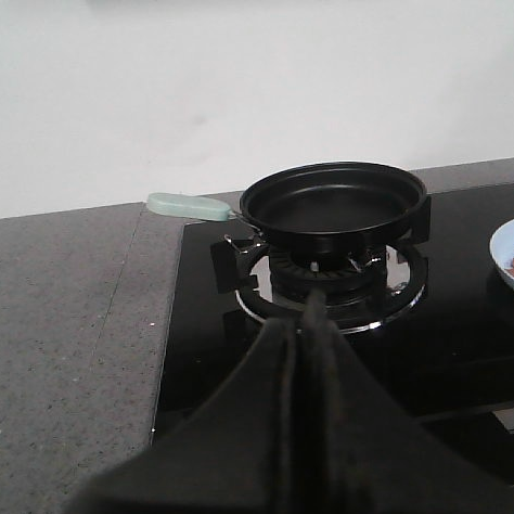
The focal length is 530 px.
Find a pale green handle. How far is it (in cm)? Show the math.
Pixel: (172, 205)
Endpoints: (146, 202), (230, 211)
Apparent size = sqrt((230 - 146)**2 + (211 - 202)**2) = 84 px
Physical size ~ 6.5 cm
Depth = focal length * physical size / apparent size = 530 * 6.5 / 84 = 41.0 cm
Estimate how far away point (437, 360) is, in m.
0.397
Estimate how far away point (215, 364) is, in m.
0.411
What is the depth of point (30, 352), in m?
0.448
